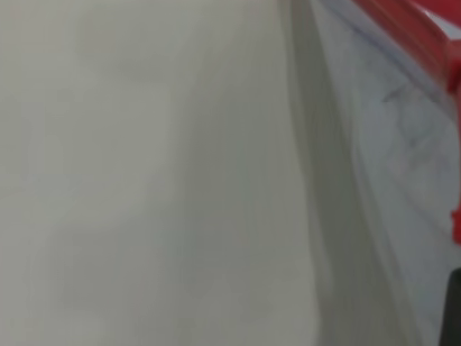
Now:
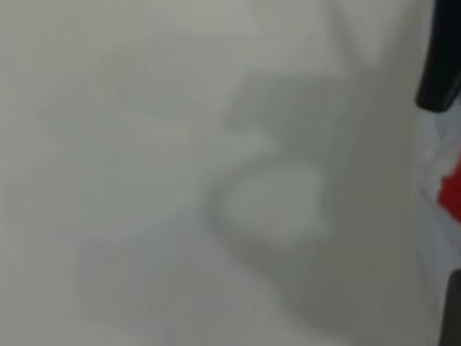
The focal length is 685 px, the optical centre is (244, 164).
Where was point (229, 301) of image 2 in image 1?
[211, 43]
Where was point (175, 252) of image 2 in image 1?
[165, 1]
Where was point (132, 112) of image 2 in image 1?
out of view
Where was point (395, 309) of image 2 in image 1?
[358, 58]
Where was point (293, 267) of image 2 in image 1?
[271, 20]
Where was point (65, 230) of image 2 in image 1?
out of view
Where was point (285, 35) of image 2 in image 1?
out of view
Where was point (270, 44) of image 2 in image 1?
out of view
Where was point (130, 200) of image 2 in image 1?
out of view
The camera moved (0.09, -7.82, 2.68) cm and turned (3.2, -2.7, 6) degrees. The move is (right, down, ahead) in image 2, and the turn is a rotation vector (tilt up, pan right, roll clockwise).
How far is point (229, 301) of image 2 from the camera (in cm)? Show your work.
In image 1: (211, 43)
Lens distortion: small
Corrected for the turn = (211, 43) rotated by (-3.2, 2.7, -6) degrees = (233, 85)
Disparity in y = 85 − 301 = -216 px
Pixels from centre = 85 − 164 = -79 px
Depth = (focal length × move down − pixels from centre × move ahead) ÷ disparity = (685 × (-7.82) − (-79) × 2.68) ÷ (-216) = (-5356.7 − (-211.72)) ÷ (-216) = -5144.98 ÷ (-216) = 23.8 cm
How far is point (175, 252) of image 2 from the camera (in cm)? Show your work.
In image 1: (165, 1)
Lens distortion: small
Corrected for the turn = (165, 1) rotated by (-3.2, 2.7, -6) degrees = (184, 49)
Disparity in y = 49 − 252 = -203 px
Pixels from centre = 49 − 164 = -115 px
Depth = (focal length × move down − pixels from centre × move ahead) ÷ disparity = (685 × (-7.82) − (-115) × 2.68) ÷ (-203) = (-5356.7 − (-308.2)) ÷ (-203) = -5048.5 ÷ (-203) = 24.9 cm
